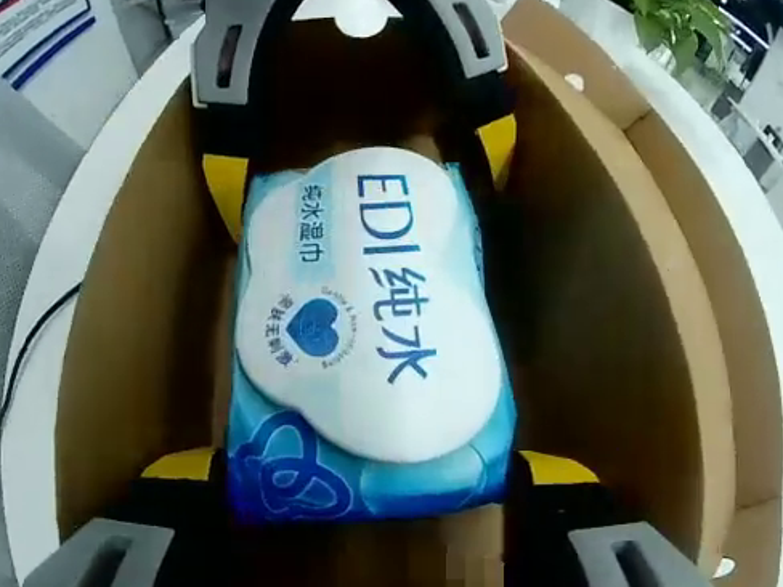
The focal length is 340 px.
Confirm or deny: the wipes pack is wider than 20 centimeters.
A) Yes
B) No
B
